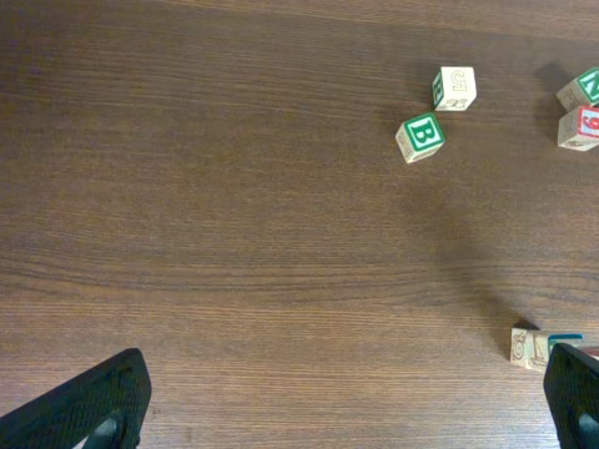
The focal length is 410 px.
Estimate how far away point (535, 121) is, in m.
0.400
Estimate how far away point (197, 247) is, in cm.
34.6
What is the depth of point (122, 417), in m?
0.084
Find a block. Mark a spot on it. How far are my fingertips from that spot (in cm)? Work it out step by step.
Where the fingertips would meet: pixel (346, 368), depth ≈ 9.5 cm
Block: pixel (453, 82), depth ≈ 36.3 cm
Forward = object depth - fingertip depth = 36.3 - 9.5 = 26.8 cm
Right of the fingertips ≈ 9.3 cm
Down from the fingertips ≈ -16.2 cm
Distance = √(forward² + right² + down²) = √(26.8² + 9.3² + (-16.2)²) = 32.7 cm
